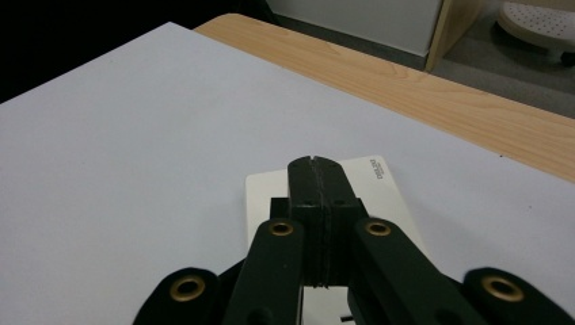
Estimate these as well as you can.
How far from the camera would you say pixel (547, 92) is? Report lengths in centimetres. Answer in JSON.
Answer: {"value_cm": 114.8}
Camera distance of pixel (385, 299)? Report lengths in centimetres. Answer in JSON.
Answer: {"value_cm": 5.5}
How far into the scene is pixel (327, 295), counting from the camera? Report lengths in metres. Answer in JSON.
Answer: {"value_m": 0.121}
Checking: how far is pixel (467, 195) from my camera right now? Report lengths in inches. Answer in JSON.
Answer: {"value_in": 7.2}
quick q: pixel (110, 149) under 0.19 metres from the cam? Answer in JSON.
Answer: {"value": false}
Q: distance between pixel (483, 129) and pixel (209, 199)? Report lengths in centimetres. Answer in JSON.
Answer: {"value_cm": 22.7}
